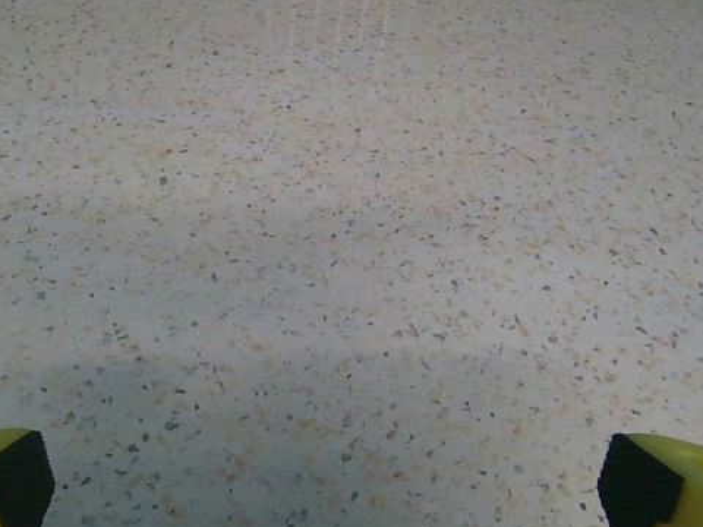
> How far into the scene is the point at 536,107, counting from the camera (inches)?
12.1 inches from the camera.
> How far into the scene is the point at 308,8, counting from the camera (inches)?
13.8 inches from the camera.
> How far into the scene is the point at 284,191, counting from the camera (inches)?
9.5 inches from the camera.
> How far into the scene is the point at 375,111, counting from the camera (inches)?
11.3 inches from the camera.
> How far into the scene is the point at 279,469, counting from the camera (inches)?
6.5 inches from the camera.
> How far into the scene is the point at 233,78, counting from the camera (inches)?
11.5 inches from the camera.
